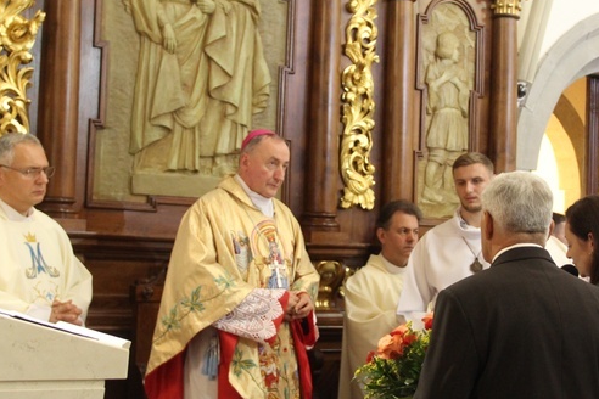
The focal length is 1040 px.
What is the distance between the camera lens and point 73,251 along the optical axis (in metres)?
5.24

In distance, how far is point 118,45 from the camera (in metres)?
5.56

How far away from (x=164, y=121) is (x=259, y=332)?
4.93 ft

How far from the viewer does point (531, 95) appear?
7.43m

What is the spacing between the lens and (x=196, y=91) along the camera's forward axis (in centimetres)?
574

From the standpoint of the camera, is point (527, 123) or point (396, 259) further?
point (527, 123)

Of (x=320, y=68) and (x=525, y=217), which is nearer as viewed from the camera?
(x=525, y=217)

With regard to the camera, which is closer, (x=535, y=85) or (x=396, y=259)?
(x=396, y=259)

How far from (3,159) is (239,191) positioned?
1.10 metres

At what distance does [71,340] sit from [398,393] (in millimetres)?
1038

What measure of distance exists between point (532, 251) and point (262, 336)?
207 cm

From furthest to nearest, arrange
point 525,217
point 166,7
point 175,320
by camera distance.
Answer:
point 166,7
point 175,320
point 525,217

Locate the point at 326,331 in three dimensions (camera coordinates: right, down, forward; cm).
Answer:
(16, 75, 588)

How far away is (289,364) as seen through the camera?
4.96 meters

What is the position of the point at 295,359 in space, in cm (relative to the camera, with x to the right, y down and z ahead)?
(-2, 77, 502)

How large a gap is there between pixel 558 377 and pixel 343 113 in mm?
3574

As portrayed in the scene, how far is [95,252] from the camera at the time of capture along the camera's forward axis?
540 centimetres

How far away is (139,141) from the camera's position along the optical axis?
5567 millimetres

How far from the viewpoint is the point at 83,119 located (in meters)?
5.42

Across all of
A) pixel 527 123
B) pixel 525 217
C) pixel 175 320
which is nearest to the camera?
pixel 525 217

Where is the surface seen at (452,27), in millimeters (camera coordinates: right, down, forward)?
(980, -1106, 6606)

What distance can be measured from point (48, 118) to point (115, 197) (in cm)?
56

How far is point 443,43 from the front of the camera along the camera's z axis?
6538mm
